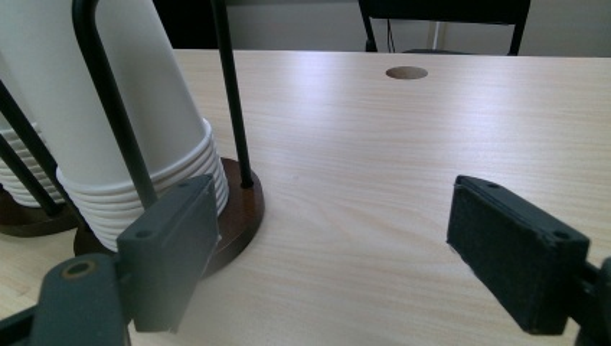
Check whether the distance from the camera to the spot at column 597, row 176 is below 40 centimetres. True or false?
True
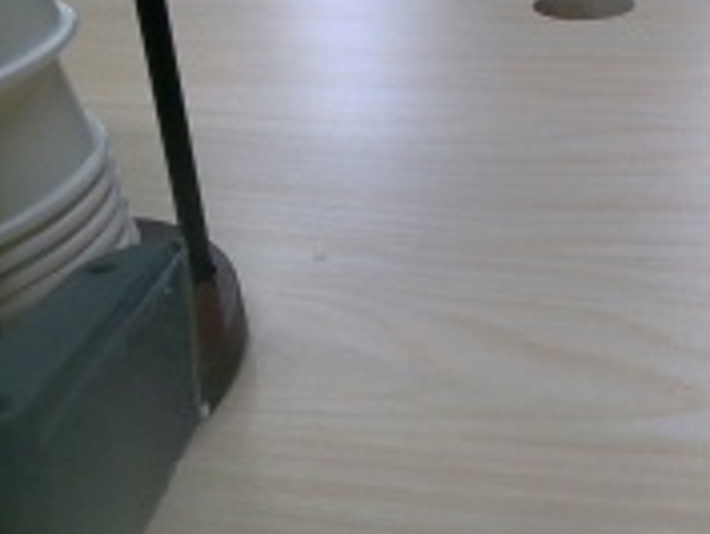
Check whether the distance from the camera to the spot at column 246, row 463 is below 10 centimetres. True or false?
False
